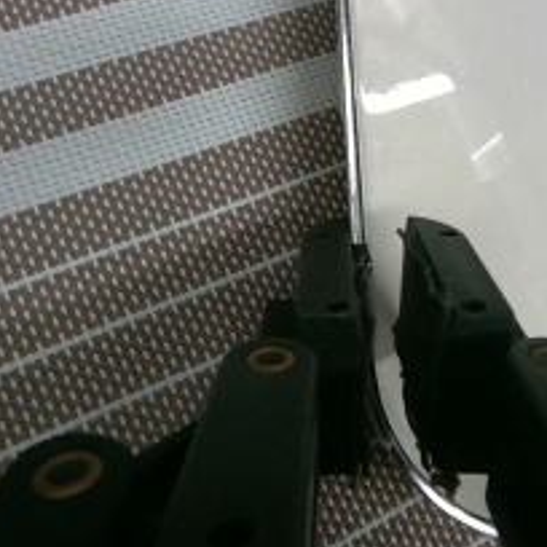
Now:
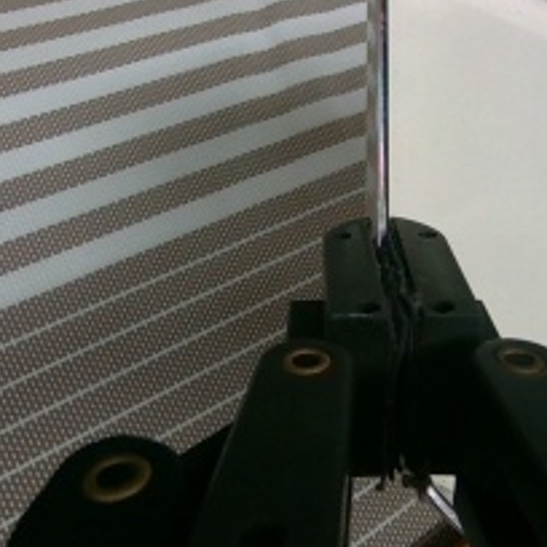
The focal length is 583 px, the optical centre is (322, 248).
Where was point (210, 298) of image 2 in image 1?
[203, 307]
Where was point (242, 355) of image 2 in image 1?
hidden
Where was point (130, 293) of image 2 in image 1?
[30, 287]
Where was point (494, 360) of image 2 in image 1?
on the gripper
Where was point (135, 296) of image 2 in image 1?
[40, 294]
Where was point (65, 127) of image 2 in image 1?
out of view
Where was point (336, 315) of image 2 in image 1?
on the gripper
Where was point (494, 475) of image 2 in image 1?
on the gripper
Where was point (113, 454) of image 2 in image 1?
on the gripper
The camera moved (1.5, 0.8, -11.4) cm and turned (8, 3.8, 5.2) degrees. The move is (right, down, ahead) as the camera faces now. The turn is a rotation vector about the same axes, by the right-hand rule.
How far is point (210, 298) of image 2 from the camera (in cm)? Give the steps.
In image 1: (203, 307)
Lens distortion: small
With the camera's turn undone = (203, 307) rotated by (-8, -3.8, -5.2) degrees = (168, 405)
Disparity in y = 405 - 298 = 107 px
Pixels from centre = 405 - 248 = 157 px
Depth = (focal length * move down - pixels from centre * move ahead) / disparity = (583 * 0.8 - 157 * (-11.4)) / 107 = (466.4 - (-1789.8)) / 107 = 2256.2 / 107 = 21.1 cm
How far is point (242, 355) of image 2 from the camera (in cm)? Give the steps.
In image 1: hidden, so can't triangulate
Estimated depth: about 20.6 cm
